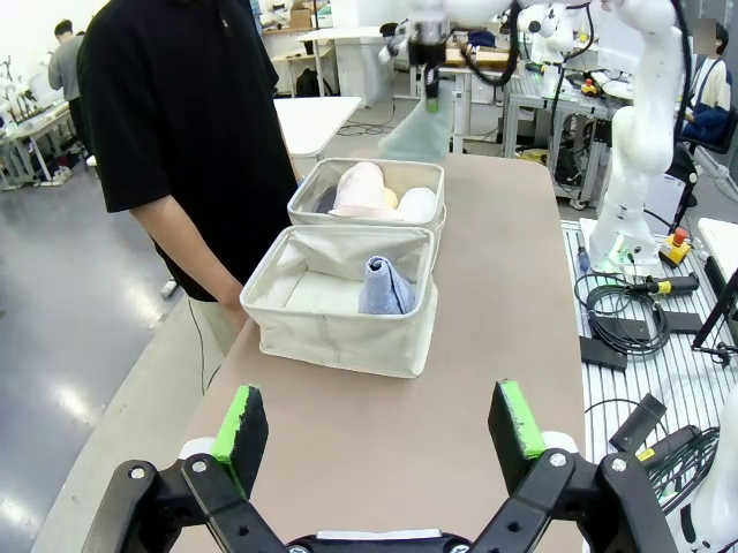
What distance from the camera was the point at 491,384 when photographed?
2.014 ft

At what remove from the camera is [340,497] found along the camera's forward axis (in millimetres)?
502

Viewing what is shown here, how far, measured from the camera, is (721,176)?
268.4 centimetres

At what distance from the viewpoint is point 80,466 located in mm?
1388

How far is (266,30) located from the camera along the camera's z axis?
369.3 centimetres

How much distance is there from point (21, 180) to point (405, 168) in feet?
17.022

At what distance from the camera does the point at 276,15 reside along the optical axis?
3666 mm

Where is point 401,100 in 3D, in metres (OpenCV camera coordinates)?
(0.376, -1.950, 4.231)

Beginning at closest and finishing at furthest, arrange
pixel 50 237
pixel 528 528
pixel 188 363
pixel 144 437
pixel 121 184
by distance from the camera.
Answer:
pixel 528 528 < pixel 121 184 < pixel 144 437 < pixel 188 363 < pixel 50 237

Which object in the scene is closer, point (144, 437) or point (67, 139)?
point (144, 437)

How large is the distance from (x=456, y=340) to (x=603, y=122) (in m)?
2.158

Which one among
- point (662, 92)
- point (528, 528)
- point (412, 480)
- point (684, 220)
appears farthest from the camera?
point (684, 220)

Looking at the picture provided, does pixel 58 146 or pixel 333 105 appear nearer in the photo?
pixel 333 105

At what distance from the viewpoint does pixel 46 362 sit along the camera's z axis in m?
1.835

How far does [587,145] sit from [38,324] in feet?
12.192

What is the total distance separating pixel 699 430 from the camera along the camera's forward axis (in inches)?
23.01

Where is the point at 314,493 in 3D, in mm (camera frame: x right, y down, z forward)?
(-71, 285, 507)

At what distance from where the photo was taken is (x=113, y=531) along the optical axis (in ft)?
0.226

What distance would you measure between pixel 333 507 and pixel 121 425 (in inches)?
60.54

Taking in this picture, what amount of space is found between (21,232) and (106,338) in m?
2.232

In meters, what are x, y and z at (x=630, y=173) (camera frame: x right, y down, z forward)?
(0.625, -0.256, 0.834)

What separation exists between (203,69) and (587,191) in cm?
244.7
